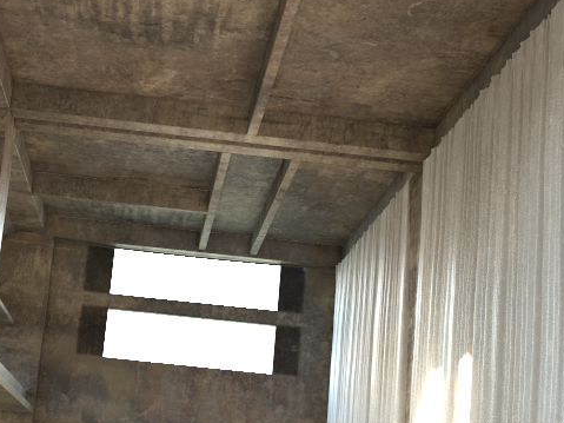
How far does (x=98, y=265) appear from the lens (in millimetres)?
28476

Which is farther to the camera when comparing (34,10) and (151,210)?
(151,210)

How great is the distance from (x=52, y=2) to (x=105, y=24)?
3.23 feet

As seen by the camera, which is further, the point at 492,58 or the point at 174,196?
the point at 174,196

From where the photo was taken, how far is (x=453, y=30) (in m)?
16.7

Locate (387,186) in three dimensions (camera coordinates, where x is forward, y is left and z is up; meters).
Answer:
(24.08, -2.39, 0.54)

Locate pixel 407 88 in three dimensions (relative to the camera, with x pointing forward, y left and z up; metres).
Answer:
(18.88, -2.20, 2.13)

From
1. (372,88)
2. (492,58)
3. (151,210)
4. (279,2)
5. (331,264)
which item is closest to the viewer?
(279,2)

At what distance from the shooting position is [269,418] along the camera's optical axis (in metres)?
27.9

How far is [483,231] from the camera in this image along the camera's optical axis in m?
16.1

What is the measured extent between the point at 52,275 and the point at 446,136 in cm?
1345

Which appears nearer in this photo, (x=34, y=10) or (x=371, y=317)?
(x=34, y=10)

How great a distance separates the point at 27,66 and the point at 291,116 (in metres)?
5.06

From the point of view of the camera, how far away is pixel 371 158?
68.7 feet

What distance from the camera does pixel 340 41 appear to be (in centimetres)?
1728

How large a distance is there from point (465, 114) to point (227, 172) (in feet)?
24.4

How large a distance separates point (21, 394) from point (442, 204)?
13.0 meters

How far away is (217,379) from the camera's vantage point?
28.0 meters

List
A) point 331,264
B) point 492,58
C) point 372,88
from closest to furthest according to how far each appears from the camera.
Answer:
1. point 492,58
2. point 372,88
3. point 331,264

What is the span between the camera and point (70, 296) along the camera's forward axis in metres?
28.1

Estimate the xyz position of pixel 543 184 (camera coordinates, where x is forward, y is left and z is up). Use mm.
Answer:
(13890, -3373, 327)

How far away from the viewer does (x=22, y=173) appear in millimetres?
23224

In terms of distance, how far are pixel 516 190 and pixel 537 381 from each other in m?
2.93
